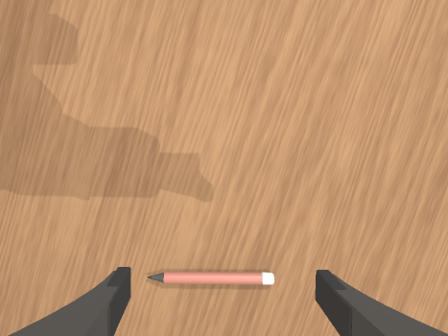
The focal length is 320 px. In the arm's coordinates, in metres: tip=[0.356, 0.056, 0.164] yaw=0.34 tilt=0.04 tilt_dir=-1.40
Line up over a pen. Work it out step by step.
Pen: at (214, 278)
Spot straight below the gripper: (214, 215)
Gap right in the image ≈ 0.000 m
Gap up in the image ≈ -0.044 m
Image right, in the arm's axes = (cos(yaw), sin(yaw)) = (cos(0.34), sin(0.34)) = (0.943, 0.333)
Image up, in the arm's axes = (-sin(yaw), cos(yaw)) = (-0.333, 0.943)
Move = gap right × image right + gap up × image up = 0.000 × (0.943, 0.333) + (-0.044) × (-0.333, 0.943) = (0.015, -0.041) m
Goal = tip + move = (0.356, 0.056) + (0.015, -0.041) = (0.371, 0.015) m
Length of the move = √(0.015² + (-0.041)²) = 0.044 m
Lined up already (within 0.02 m)? 0.044 ≥ 0.02, so no
